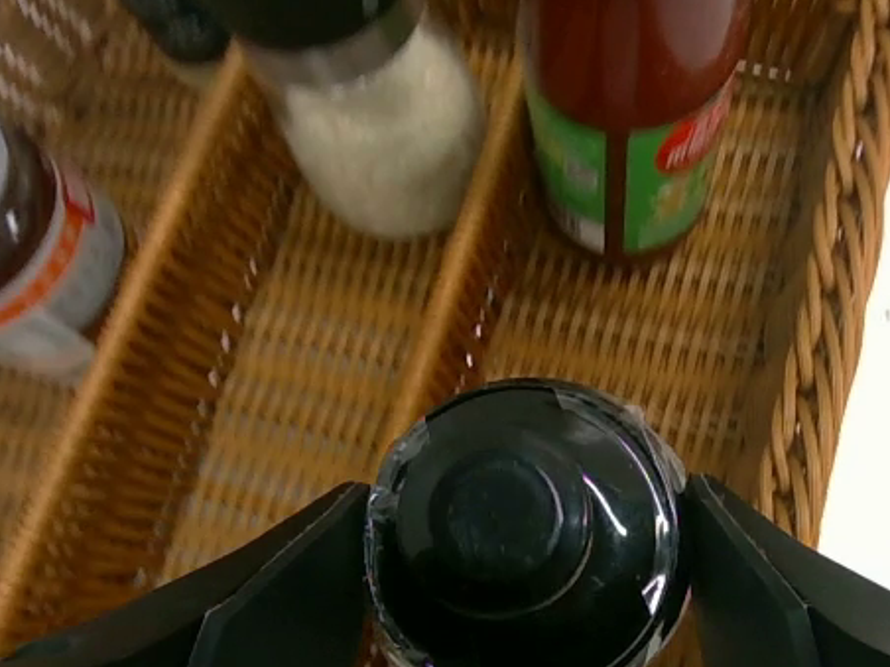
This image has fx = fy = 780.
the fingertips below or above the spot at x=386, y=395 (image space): below
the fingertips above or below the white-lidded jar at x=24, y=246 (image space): below
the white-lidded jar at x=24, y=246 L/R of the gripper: left
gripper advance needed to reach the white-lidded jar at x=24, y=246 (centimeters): 7.4
